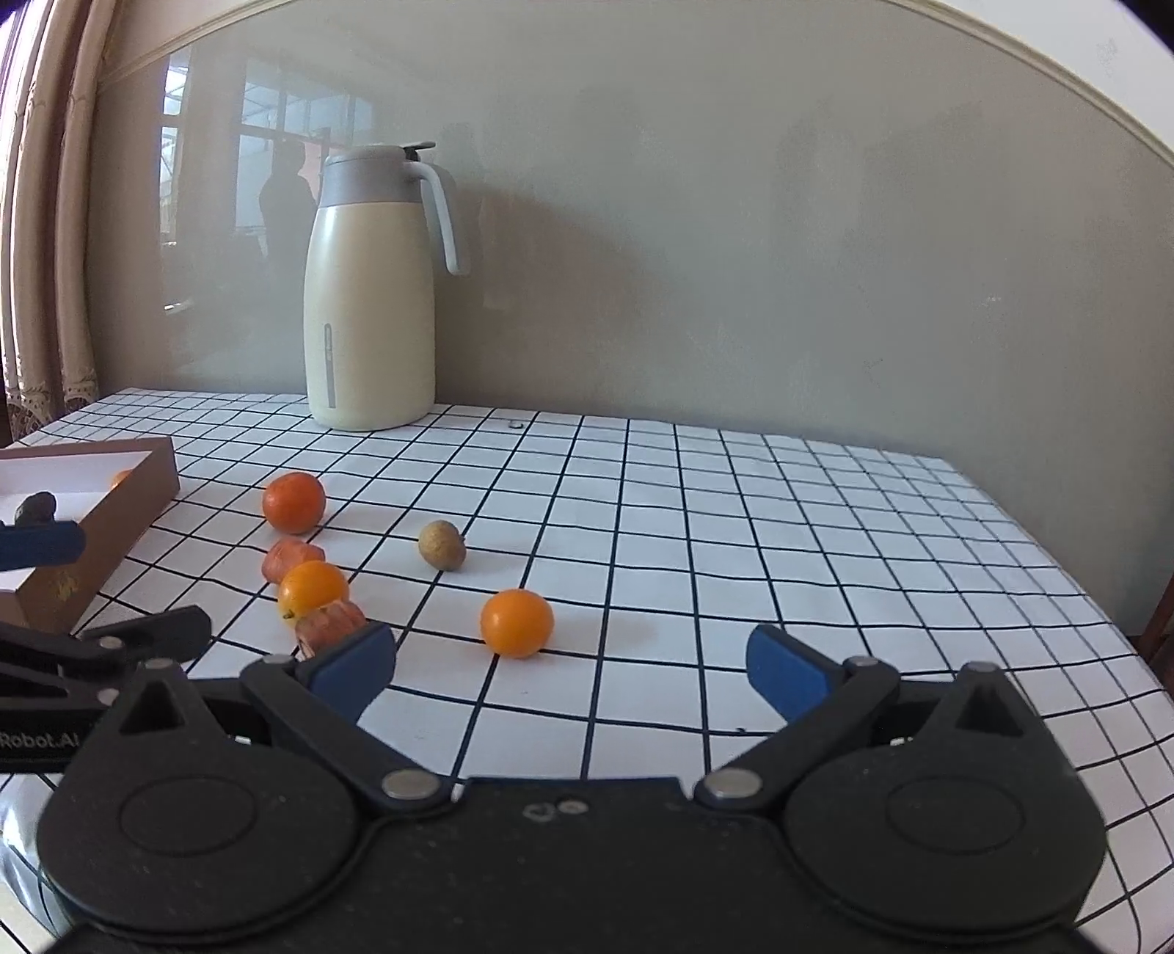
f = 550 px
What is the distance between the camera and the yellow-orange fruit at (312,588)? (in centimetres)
23.3
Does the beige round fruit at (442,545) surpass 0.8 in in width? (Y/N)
Y
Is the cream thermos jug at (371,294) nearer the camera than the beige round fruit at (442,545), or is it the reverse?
beige round fruit
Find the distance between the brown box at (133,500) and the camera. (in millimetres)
289
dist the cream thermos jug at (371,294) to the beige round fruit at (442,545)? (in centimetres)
28.2
